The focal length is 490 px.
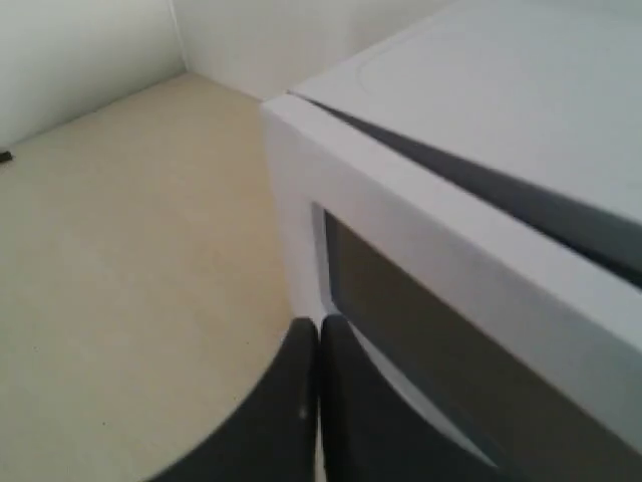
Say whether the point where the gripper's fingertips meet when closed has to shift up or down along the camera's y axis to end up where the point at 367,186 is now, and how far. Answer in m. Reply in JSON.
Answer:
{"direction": "up", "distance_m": 0.050}

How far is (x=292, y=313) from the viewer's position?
0.502 meters

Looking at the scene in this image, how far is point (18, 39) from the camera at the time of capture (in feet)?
2.426

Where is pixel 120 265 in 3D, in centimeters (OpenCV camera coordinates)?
(-22.6, 5.2, 56.6)

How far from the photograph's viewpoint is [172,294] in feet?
1.737

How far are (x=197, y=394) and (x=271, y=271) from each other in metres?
0.155

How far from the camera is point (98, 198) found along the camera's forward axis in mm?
668

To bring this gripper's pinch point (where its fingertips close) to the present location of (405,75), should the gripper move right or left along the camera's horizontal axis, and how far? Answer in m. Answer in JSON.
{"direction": "right", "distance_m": 0.058}

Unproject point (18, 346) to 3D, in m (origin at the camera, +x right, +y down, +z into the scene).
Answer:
(-0.294, 0.124, 0.488)

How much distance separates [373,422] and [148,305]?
48.6 centimetres

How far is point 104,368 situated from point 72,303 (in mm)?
100

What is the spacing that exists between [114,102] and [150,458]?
26.32 inches

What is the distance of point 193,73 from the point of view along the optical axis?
0.958 meters

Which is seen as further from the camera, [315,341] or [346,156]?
[346,156]

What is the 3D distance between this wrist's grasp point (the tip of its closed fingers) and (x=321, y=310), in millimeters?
313

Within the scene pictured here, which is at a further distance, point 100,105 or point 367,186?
point 100,105

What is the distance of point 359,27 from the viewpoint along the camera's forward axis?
0.600 metres

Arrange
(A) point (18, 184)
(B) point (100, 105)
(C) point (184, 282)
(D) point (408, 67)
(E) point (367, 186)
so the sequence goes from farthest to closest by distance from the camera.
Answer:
1. (B) point (100, 105)
2. (A) point (18, 184)
3. (C) point (184, 282)
4. (D) point (408, 67)
5. (E) point (367, 186)

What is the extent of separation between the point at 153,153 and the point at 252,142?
0.487ft

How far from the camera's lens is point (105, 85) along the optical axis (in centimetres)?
88.0

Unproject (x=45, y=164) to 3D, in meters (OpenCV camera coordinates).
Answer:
(-0.406, -0.082, 0.741)

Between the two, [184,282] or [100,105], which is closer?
[184,282]

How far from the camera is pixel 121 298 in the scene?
1.735 ft

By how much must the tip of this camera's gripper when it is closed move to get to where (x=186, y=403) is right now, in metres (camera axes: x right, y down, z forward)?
(-0.115, 0.128, 0.313)

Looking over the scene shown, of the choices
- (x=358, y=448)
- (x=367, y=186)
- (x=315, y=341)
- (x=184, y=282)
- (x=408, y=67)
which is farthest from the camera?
(x=184, y=282)

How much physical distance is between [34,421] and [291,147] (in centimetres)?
33.2

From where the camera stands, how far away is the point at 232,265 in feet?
1.831
